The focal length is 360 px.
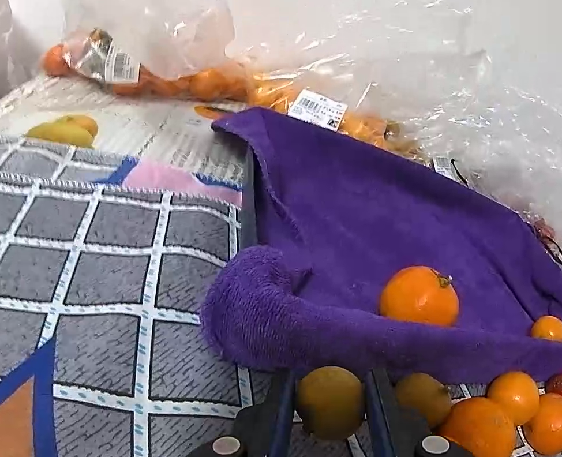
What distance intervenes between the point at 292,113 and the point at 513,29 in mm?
358

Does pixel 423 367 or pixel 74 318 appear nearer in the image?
pixel 74 318

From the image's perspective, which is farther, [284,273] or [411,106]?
[411,106]

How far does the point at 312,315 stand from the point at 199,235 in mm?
86

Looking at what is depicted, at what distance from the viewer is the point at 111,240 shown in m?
0.164

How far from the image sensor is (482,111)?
1.189 feet

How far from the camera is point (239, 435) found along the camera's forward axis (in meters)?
0.077

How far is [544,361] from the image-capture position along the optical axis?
17.4 cm

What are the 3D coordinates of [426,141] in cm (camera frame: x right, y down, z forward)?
(16.0, -10.4, 37.1)

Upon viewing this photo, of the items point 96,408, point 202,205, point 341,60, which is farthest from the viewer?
point 341,60

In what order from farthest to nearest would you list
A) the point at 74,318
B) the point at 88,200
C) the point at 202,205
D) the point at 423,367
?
the point at 202,205, the point at 88,200, the point at 423,367, the point at 74,318

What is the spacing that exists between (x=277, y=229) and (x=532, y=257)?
295 millimetres

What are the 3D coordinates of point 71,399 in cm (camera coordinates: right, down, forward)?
(-7.6, 5.4, 9.8)

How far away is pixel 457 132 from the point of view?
0.370m

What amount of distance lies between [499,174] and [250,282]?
371 mm

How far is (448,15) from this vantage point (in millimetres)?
307

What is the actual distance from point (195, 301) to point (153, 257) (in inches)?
1.28

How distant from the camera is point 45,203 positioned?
0.168m

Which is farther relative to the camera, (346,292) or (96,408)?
(346,292)

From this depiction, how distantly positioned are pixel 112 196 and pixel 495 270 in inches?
12.55

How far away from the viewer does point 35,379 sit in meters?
0.097

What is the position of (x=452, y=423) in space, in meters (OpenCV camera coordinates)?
(0.074, 0.084, 0.124)

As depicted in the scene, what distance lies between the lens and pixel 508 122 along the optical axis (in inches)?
13.64
